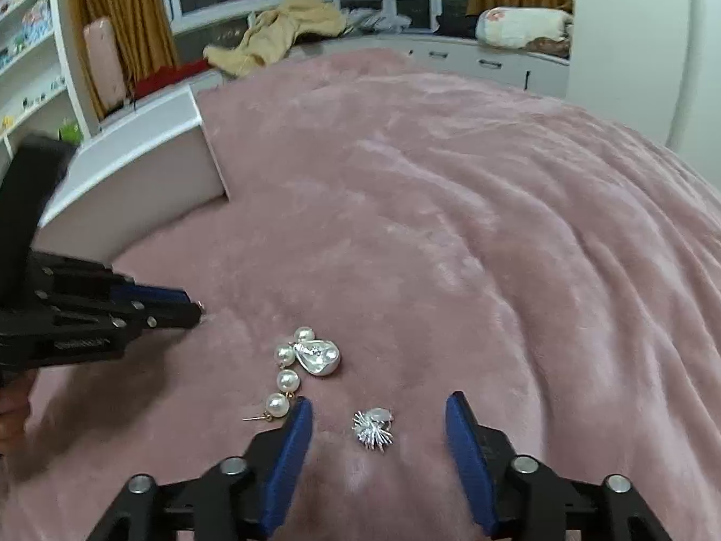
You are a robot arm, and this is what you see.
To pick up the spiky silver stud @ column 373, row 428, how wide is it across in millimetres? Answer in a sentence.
Measured across, the spiky silver stud @ column 373, row 428 comes to 16mm.

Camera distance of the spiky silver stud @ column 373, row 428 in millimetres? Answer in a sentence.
The distance from the camera to the spiky silver stud @ column 373, row 428 is 141mm.

